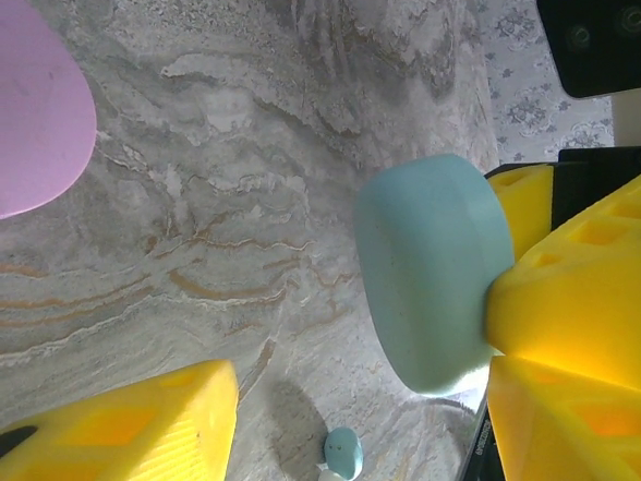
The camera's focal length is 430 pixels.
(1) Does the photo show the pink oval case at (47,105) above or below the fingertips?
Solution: above
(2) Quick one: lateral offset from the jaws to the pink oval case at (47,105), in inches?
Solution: left 2.2 inches
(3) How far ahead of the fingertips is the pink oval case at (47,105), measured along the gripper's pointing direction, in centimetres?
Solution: ~0.9 centimetres
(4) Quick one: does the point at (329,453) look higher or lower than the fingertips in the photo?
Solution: lower
